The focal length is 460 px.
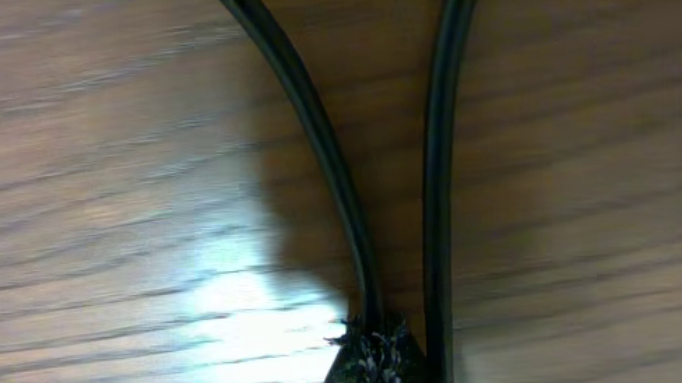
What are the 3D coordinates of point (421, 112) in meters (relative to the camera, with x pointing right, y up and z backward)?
(0.014, 0.014, -0.078)

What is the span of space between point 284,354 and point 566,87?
3.03 inches

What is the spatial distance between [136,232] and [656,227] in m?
0.10

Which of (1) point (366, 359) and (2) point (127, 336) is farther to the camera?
(2) point (127, 336)

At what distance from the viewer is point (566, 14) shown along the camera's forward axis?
7.1 cm

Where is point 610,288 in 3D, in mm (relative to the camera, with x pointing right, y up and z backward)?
(55, -20, -88)

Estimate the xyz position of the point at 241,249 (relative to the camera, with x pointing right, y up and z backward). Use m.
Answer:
(-0.019, -0.011, -0.090)

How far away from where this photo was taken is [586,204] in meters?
0.08

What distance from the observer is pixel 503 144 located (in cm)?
7.9

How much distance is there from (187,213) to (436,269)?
49 mm

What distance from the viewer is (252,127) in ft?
0.27

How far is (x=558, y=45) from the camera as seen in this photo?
73 mm

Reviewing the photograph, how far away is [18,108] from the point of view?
0.08 metres

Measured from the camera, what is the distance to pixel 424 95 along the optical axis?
0.08 metres

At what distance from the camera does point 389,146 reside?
0.08m

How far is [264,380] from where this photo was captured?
10.1 centimetres

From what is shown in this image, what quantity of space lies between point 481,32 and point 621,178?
38mm

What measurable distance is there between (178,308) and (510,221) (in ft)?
0.23

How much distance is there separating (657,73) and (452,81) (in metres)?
0.04

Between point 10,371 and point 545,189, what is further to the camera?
point 10,371

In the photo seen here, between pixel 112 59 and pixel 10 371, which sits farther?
pixel 10 371
